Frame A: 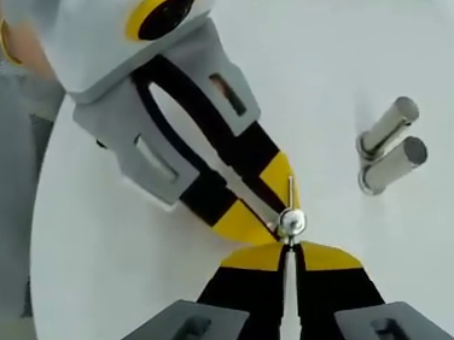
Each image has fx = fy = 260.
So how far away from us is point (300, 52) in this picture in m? 0.227 metres
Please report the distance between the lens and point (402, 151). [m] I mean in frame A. 0.123 metres
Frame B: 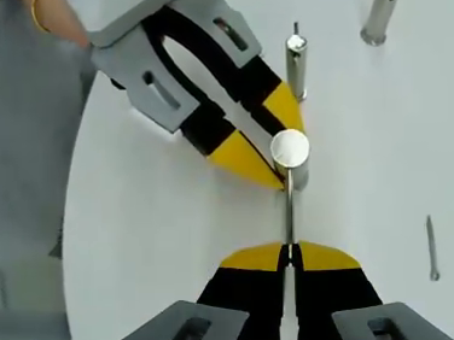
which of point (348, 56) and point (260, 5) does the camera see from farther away Point (260, 5)
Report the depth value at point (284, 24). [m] 0.218 metres
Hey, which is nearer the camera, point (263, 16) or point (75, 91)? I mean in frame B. Point (263, 16)
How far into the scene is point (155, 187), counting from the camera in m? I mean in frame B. 0.203 metres
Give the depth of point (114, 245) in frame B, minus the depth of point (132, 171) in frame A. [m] 0.088 metres
